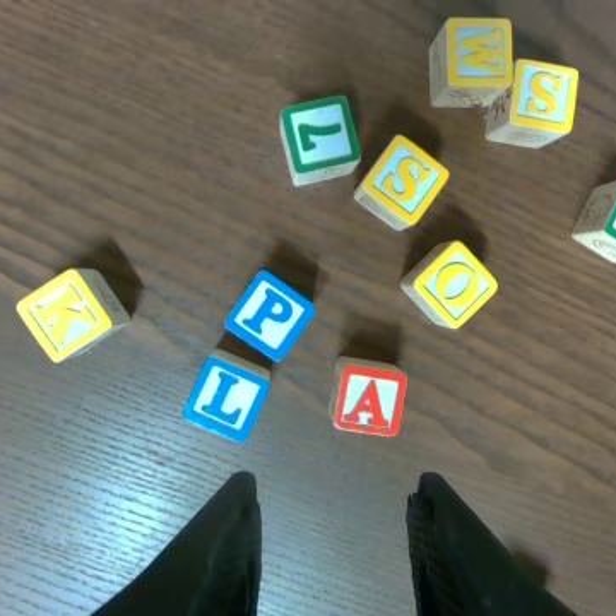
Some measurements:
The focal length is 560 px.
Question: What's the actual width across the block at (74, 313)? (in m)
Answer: Approximately 0.037 m.

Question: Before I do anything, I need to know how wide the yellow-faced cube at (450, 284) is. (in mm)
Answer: 33 mm

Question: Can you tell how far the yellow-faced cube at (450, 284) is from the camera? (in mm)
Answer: 249 mm from the camera.

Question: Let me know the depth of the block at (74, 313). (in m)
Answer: Around 0.234 m.

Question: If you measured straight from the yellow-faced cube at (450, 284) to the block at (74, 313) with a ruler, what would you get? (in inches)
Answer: approx 6.4 in

